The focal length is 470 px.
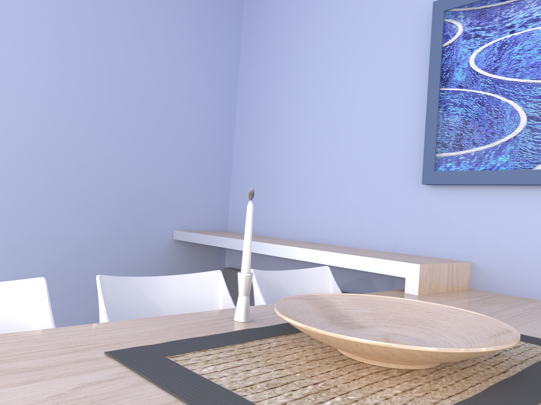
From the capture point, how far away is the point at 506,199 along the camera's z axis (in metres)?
2.06

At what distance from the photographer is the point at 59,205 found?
266cm

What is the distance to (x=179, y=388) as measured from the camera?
2.35 ft

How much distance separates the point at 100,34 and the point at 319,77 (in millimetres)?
1348

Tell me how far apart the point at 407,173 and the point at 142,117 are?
5.50ft

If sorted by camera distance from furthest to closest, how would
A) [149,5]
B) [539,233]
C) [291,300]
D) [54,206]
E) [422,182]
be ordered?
1. [149,5]
2. [54,206]
3. [422,182]
4. [539,233]
5. [291,300]

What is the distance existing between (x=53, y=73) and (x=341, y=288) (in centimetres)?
203

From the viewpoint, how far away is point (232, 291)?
10.7 ft

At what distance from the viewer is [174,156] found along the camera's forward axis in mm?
3157

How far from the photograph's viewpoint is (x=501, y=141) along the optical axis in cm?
202

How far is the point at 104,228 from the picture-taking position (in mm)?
2846

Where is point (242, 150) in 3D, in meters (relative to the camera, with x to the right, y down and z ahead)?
(-0.20, -0.38, 3.42)

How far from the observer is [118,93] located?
2.88 m

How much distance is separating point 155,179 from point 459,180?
1.86 m

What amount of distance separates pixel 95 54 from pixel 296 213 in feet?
5.07

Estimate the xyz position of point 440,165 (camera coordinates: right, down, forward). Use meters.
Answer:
(0.81, -0.18, 2.22)

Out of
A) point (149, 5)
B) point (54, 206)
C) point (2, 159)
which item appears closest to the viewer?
point (2, 159)

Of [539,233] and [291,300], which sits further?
[539,233]

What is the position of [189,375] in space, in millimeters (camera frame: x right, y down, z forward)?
(-134, 288, 777)

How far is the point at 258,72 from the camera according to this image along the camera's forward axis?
3.35 metres

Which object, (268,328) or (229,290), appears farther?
(229,290)

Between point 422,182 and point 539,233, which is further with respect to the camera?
point 422,182

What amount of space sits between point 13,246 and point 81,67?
108cm
